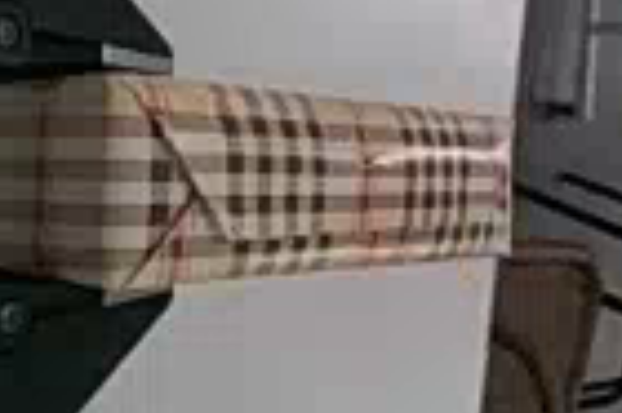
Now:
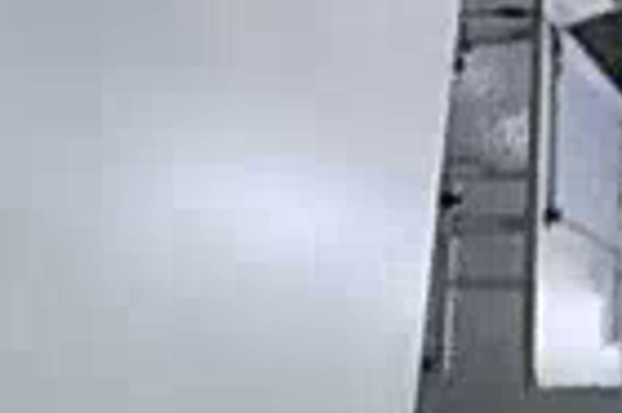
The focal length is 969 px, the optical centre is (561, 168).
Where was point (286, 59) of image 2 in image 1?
out of view
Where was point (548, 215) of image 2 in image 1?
out of view
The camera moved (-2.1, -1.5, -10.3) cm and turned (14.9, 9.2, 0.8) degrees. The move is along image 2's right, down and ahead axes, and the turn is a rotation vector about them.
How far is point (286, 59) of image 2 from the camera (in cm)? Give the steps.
Match in image 1: out of view, so can't triangulate
Depth ≈ 48.5 cm
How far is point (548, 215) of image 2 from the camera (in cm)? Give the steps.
Match in image 1: out of view, so can't triangulate
Depth ≈ 119.1 cm
